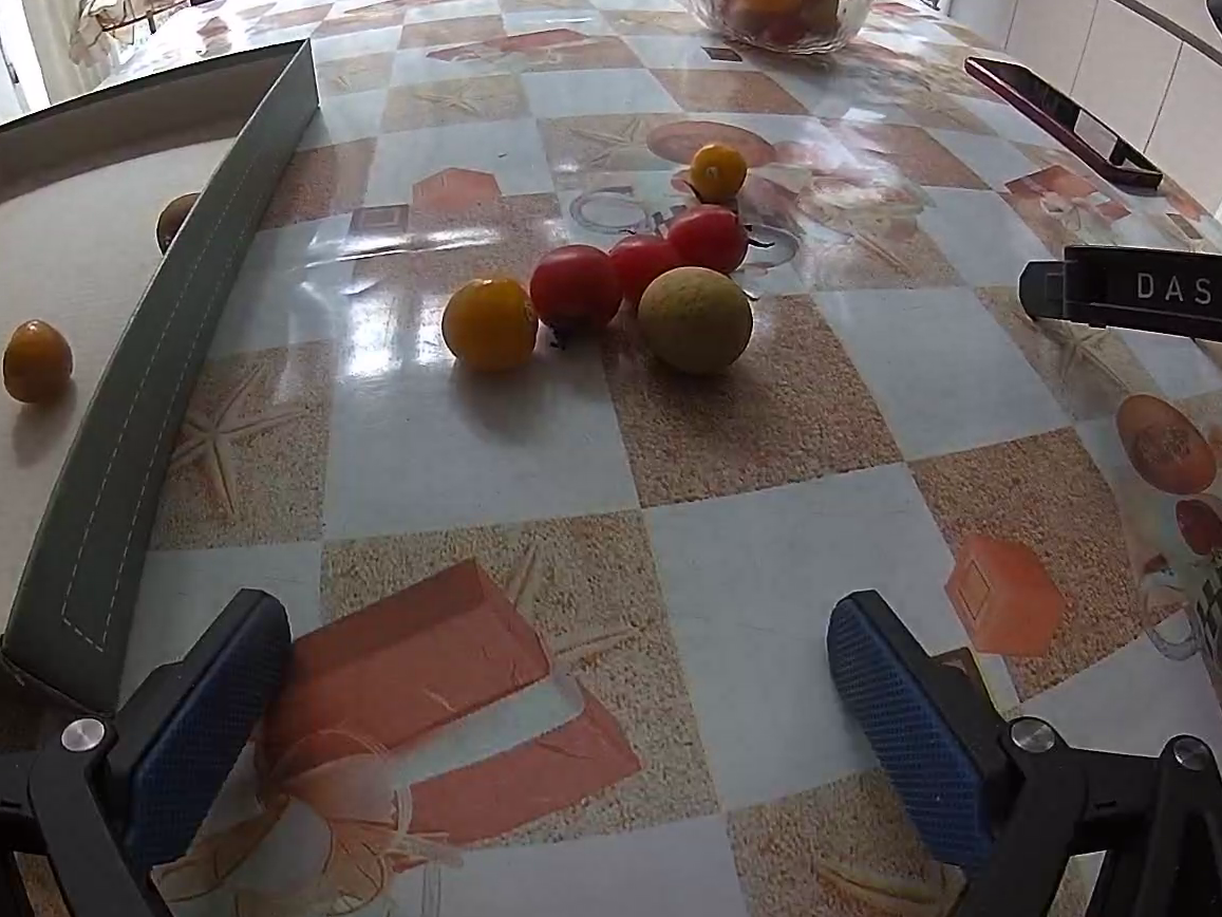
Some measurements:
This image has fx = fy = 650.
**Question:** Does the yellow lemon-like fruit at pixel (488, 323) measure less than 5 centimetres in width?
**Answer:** yes

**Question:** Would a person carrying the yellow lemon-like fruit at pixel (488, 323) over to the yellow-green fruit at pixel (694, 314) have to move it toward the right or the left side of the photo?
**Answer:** right

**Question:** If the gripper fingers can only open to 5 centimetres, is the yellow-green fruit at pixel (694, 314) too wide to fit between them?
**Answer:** no

